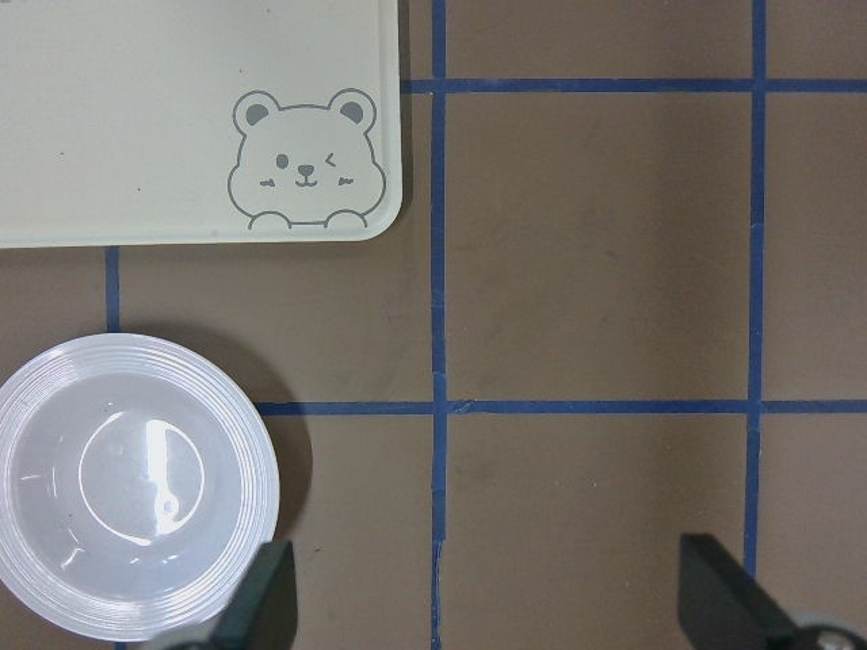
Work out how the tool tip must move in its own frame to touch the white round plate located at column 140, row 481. left: 23.7 cm, then down: 8.9 cm, then forward: 30.7 cm
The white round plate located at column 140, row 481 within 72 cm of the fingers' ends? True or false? true
